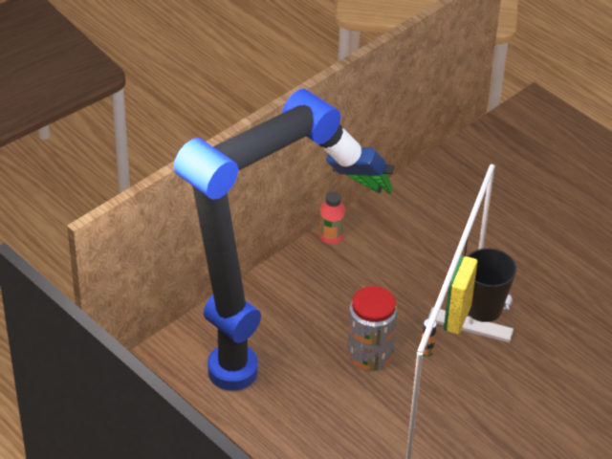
Relative to the camera, the sponge near [460, 295] sits at a depth of 2.9 metres.
The estimated distance from point [304, 126] to the sponge near [460, 295] is 0.4 metres.
The 3D distance between the bottle near [332, 219] and the cup near [491, 283] comes to 0.5 metres.
The distance from the camera to the jar near [372, 328] comes out to 3.1 metres.
A string stretched from point [352, 128] to the jar near [372, 328] would measure 0.6 metres.
A string stretched from point [457, 319] to point [213, 365] would measure 0.5 metres.
